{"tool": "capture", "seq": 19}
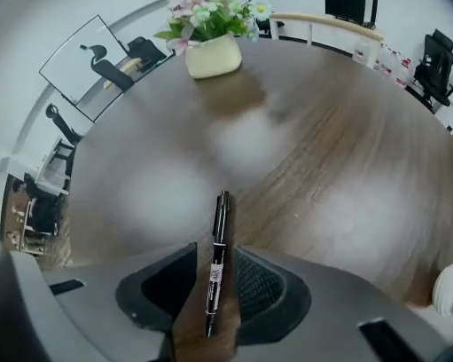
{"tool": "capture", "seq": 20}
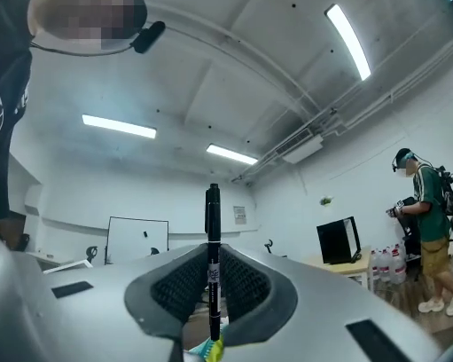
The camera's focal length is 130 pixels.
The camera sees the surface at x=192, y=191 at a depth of 3550 millimetres.
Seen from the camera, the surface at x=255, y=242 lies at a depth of 3998 millimetres.
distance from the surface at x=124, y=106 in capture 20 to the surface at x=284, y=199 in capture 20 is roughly 4426 millimetres
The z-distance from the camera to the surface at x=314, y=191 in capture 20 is 2979 millimetres.
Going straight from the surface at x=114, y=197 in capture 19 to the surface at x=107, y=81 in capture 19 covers 2433 millimetres.
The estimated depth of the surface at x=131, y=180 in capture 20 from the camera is 2770 millimetres.
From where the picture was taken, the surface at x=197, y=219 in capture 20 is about 3329 millimetres away.
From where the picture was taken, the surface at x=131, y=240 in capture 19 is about 146 millimetres away.
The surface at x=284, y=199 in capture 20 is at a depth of 3664 millimetres.
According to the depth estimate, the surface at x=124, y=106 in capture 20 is 1928 millimetres from the camera.
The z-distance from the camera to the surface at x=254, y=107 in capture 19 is 189 millimetres.
